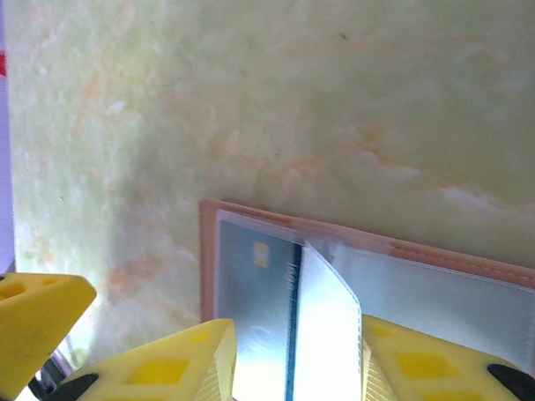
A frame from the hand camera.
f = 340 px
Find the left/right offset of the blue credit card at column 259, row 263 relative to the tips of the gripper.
Left by 1.3 cm
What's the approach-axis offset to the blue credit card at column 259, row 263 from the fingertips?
5.7 cm
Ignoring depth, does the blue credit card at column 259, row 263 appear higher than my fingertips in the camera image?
Yes
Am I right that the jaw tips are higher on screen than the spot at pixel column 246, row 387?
Yes
